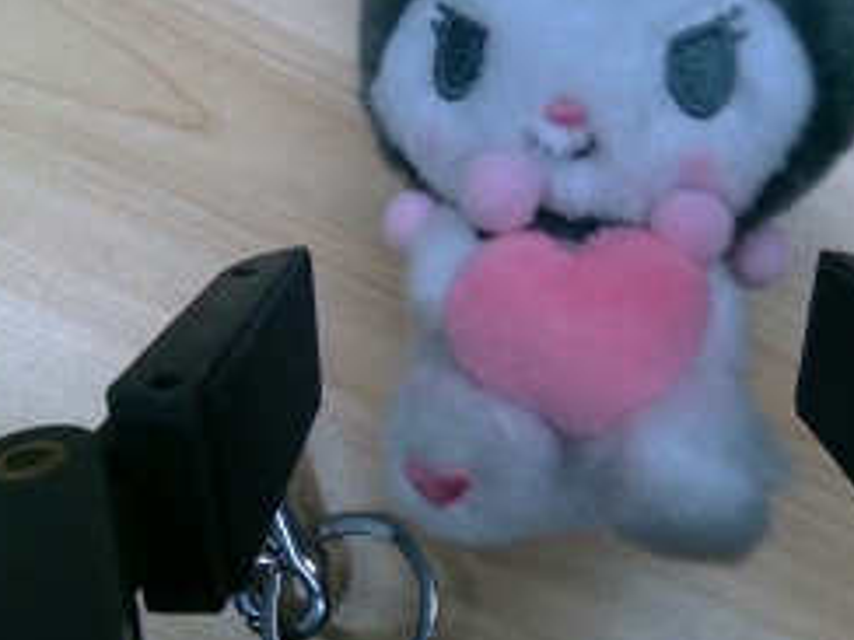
Toward the pink heart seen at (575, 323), the small plush toy must move in the image in this vertical direction: down.
To reach the horizontal middle of the picture, the pink heart must slide left.
